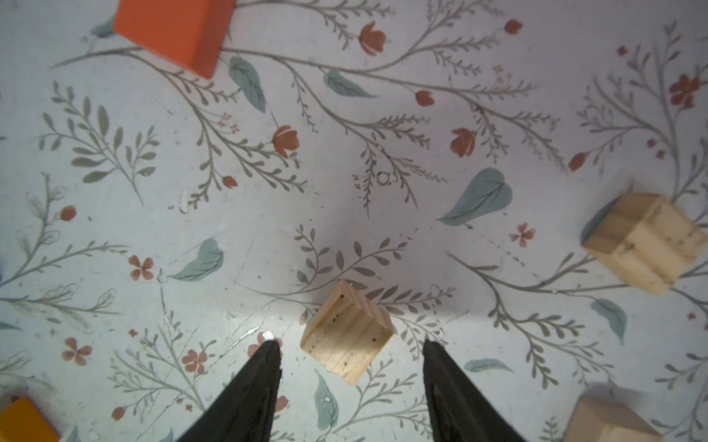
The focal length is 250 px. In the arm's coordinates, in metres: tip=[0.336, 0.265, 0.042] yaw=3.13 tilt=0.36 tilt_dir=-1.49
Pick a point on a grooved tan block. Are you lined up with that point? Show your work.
Grooved tan block: at (347, 333)
Where the gripper would land: (349, 343)
Gap right in the picture ≈ -0.001 m
Gap up in the picture ≈ 0.003 m
Picture right, in the arm's axes = (cos(yaw), sin(yaw)) = (cos(3.13), sin(3.13)) = (-1.000, 0.012)
Picture up, in the arm's axes = (-sin(yaw), cos(yaw)) = (-0.012, -1.000)
Move = gap right · picture right + gap up · picture up = -0.001 · (-1.000, 0.012) + 0.003 · (-0.012, -1.000) = (0.001, -0.003) m
Goal = tip + move = (0.336, 0.265) + (0.001, -0.003) = (0.337, 0.262) m
Distance to move = √(0.001² + (-0.003)²) = 0.003 m
Lined up (within 0.02 m)? 0.003 < 0.02, so yes
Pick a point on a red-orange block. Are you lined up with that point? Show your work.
Red-orange block: at (175, 28)
Where the gripper would land: (349, 343)
Gap right in the picture ≈ -0.062 m
Gap up in the picture ≈ 0.114 m
Picture right, in the arm's axes = (cos(yaw), sin(yaw)) = (cos(3.13), sin(3.13)) = (-1.000, 0.012)
Picture up, in the arm's axes = (-sin(yaw), cos(yaw)) = (-0.012, -1.000)
Move = gap right · picture right + gap up · picture up = -0.062 · (-1.000, 0.012) + 0.114 · (-0.012, -1.000) = (0.061, -0.115) m
Goal = tip + move = (0.336, 0.265) + (0.061, -0.115) = (0.397, 0.150) m
Distance to move = √(0.061² + (-0.115)²) = 0.130 m
Lined up (within 0.02 m)? 0.130 ≥ 0.02, so no
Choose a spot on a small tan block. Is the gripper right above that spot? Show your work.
Small tan block: at (601, 421)
Where the gripper would land: (349, 343)
Gap right in the picture ≈ 0.119 m
Gap up in the picture ≈ -0.044 m
Picture right, in the arm's axes = (cos(yaw), sin(yaw)) = (cos(3.13), sin(3.13)) = (-1.000, 0.012)
Picture up, in the arm's axes = (-sin(yaw), cos(yaw)) = (-0.012, -1.000)
Move = gap right · picture right + gap up · picture up = 0.119 · (-1.000, 0.012) + (-0.044) · (-0.012, -1.000) = (-0.118, 0.045) m
Goal = tip + move = (0.336, 0.265) + (-0.118, 0.045) = (0.218, 0.310) m
Distance to move = √((-0.118)² + 0.045²) = 0.126 m
Lined up (within 0.02 m)? 0.126 ≥ 0.02, so no
